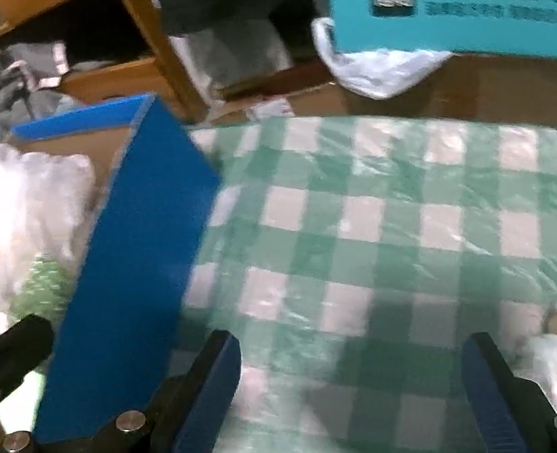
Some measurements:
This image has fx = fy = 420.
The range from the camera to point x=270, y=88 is 786 millimeters.
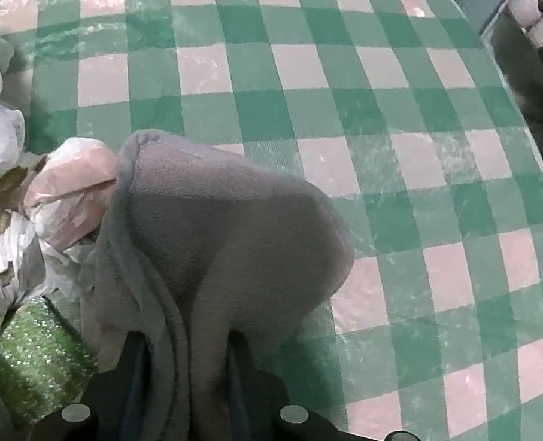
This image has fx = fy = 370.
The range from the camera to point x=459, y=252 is 191 millimeters.
